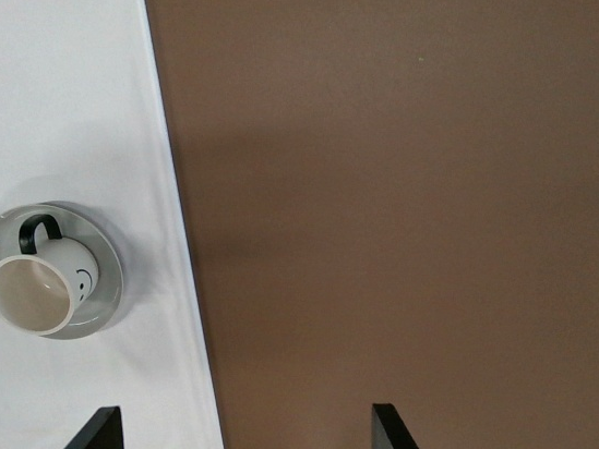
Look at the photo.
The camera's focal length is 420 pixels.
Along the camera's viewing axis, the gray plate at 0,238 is 52 cm out.
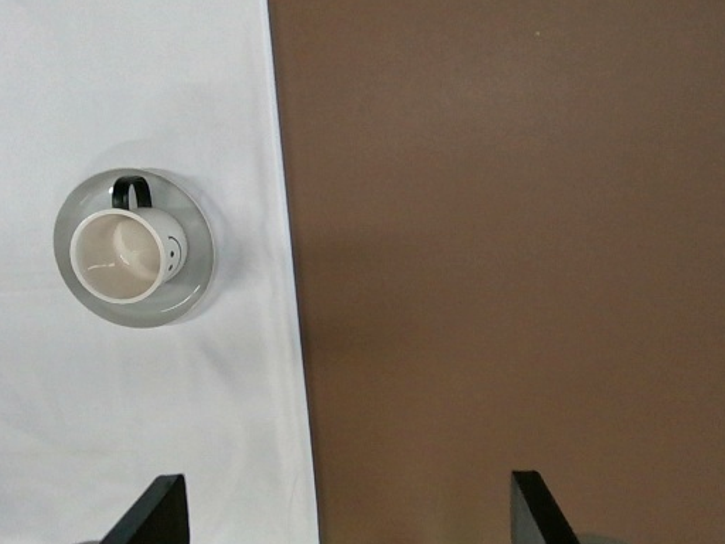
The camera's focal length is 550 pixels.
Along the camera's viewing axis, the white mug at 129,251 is 63 cm out.
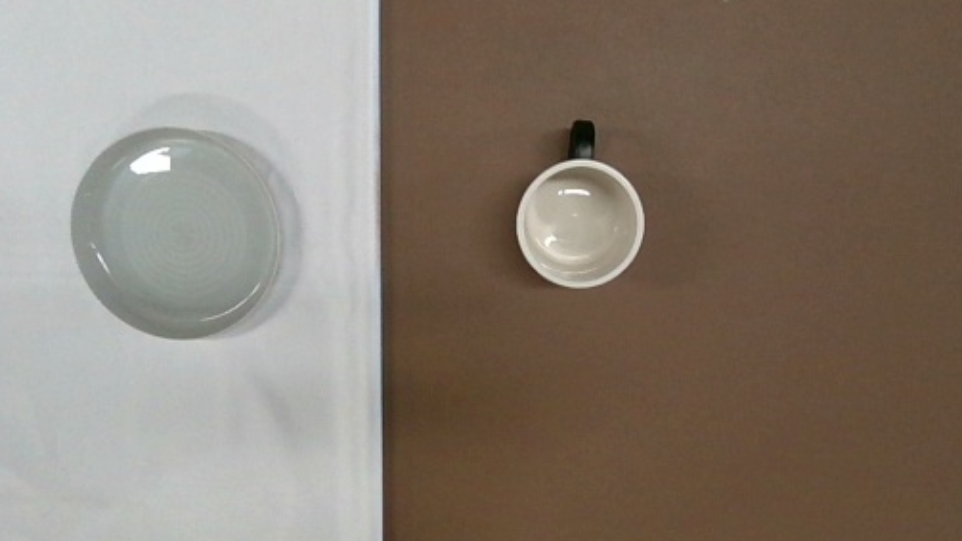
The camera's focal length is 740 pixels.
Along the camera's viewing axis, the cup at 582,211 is 63 cm out.
